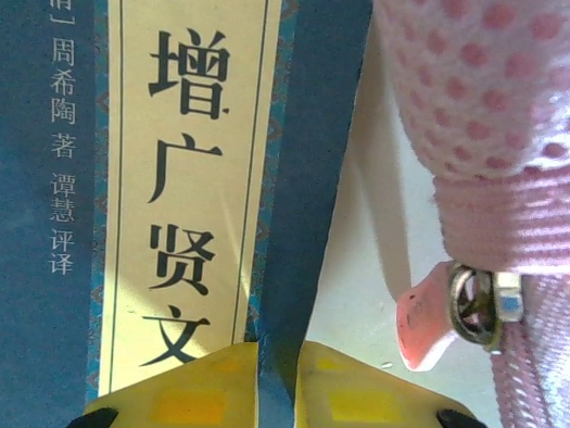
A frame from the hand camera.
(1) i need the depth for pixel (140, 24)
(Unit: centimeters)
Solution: 6.6 centimetres
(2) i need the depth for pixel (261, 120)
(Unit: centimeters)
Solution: 7.0 centimetres
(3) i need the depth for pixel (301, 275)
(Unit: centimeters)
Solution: 7.9 centimetres
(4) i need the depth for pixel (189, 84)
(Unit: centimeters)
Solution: 6.9 centimetres
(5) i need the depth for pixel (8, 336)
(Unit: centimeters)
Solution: 9.2 centimetres
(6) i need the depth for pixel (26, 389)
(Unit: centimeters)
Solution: 9.9 centimetres
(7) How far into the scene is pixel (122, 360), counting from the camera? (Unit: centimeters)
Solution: 9.0 centimetres
